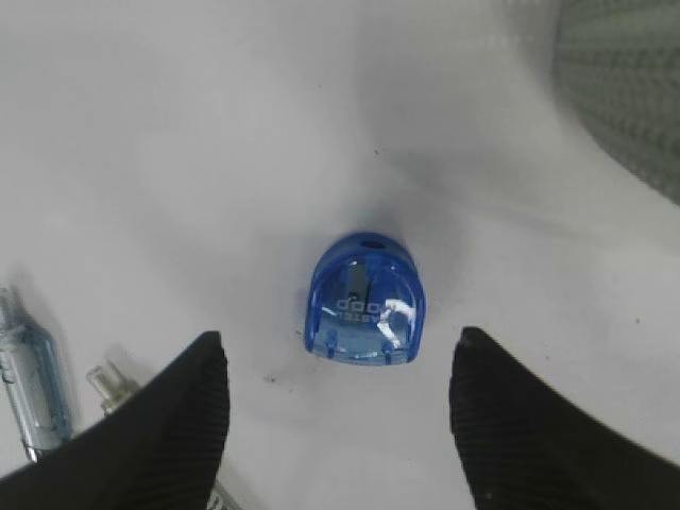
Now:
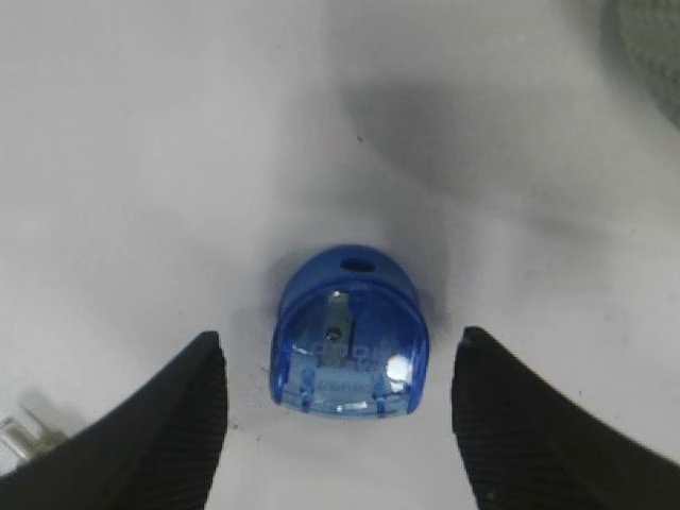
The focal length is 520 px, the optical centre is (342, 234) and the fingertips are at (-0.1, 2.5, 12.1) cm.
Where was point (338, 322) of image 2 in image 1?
[357, 285]
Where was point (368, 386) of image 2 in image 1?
[378, 337]
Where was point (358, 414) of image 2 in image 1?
[370, 361]
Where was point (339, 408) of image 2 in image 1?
[356, 356]
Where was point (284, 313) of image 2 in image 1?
[316, 279]
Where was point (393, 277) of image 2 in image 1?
[398, 253]
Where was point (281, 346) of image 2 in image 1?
[314, 303]
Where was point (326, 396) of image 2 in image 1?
[347, 346]
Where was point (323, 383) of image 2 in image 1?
[344, 333]
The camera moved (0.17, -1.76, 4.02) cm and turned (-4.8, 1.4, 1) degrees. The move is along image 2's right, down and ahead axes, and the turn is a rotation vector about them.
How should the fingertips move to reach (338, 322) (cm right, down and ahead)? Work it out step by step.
Same point in image 1: (357, 285)
Lens distortion: small
Corrected for the turn = (357, 285) rotated by (4.8, -1.4, -1) degrees = (345, 241)
Parallax in y = 241 − 322 = -81 px
Pixels from centre = 241 − 234 = 7 px
Depth = (focal length × move down − pixels from centre × move ahead) ÷ parallax = (520 × (-1.76) − 7 × 4.02) ÷ (-81) = (-915.2 − 28.14) ÷ (-81) = -943.34 ÷ (-81) = 11.6 cm
Right of the camera = (x − centre x) × depth ÷ focal length = (338 − 342) × 11.6 ÷ 520 = -0.1 cm
Down from the camera = (y − centre y) × depth ÷ focal length = (322 − 234) × 11.6 ÷ 520 = 2.0 cm
Offset = (right, down, depth) − fingertips = (-0.1, 2.0, 11.6) − (-0.1, 2.5, 12.1) = (0.0, -0.5, -0.5) cm
Between the fingers? yes
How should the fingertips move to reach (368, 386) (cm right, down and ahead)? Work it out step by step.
Same point in image 1: (378, 337)
Lens distortion: small
Corrected for the turn = (378, 337) rotated by (4.8, -1.4, -1) degrees = (366, 292)
Parallax in y = 292 − 386 = -94 px
Pixels from centre = 292 − 234 = 58 px
Depth = (focal length × move down − pixels from centre × move ahead) ÷ parallax = (520 × (-1.76) − 58 × 4.02) ÷ (-94) = (-915.2 − 233.16) ÷ (-94) = -1148.36 ÷ (-94) = 12.2 cm
Right of the camera = (x − centre x) × depth ÷ focal length = (368 − 342) × 12.2 ÷ 520 = 0.6 cm
Down from the camera = (y − centre y) × depth ÷ focal length = (386 − 234) × 12.2 ÷ 520 = 3.6 cm
Offset = (right, down, depth) − fingertips = (0.6, 3.6, 12.2) − (-0.1, 2.5, 12.1) = (0.7, 1.1, 0.1) cm
Between the fingers? yes
